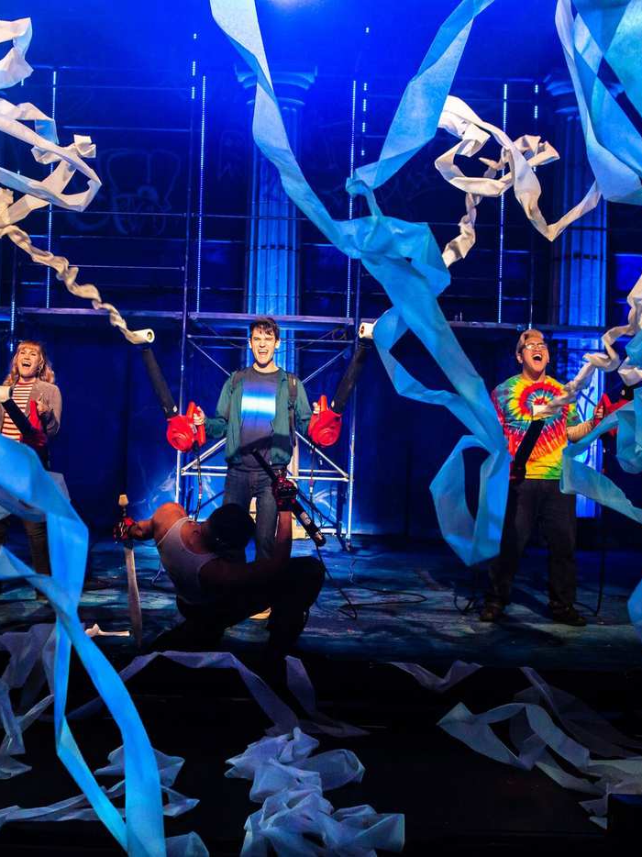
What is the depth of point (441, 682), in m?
3.596
